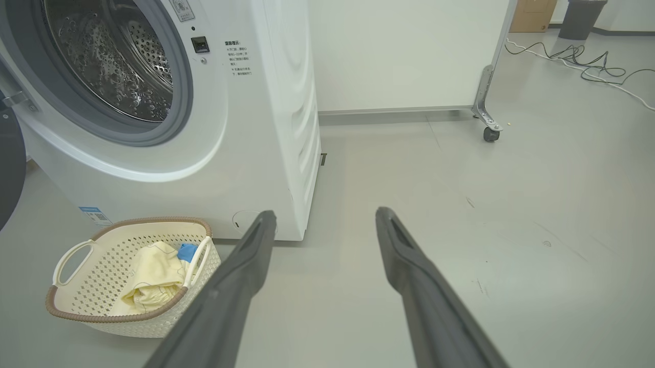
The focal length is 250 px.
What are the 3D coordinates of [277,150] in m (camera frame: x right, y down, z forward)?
(-0.087, -0.059, 0.447)

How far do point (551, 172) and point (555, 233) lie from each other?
0.270 meters

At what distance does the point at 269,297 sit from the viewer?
54.2cm

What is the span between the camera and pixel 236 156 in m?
0.465

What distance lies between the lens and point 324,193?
784mm

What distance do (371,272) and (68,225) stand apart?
93.9cm

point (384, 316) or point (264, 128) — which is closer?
point (264, 128)

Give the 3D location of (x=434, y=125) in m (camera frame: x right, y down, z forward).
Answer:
(0.442, -0.242, 1.055)

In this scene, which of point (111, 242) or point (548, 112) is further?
point (548, 112)

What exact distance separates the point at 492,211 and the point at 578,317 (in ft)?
0.932

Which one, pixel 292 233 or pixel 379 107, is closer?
pixel 292 233

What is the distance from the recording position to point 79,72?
469 millimetres

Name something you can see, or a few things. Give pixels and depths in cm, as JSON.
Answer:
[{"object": "white washing machine", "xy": [245, 169], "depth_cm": 48.3}, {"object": "cream basket", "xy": [66, 314], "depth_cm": 39.4}, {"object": "caster", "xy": [491, 134], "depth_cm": 91.6}]

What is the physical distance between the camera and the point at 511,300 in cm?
49.8

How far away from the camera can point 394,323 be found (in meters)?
0.484

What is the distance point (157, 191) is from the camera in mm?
546

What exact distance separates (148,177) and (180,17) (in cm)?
33.7

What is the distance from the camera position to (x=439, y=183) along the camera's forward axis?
2.550ft
